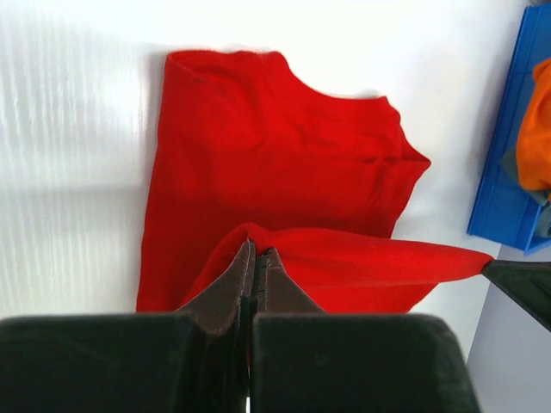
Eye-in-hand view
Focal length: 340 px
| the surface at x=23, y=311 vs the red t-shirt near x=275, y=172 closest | surface at x=23, y=311 |
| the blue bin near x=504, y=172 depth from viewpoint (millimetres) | 489 |
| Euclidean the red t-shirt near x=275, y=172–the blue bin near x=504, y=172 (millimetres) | 406 |
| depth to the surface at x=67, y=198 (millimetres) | 183 |
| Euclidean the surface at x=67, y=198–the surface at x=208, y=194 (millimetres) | 81 |
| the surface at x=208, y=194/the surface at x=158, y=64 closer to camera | surface at x=158, y=64 |
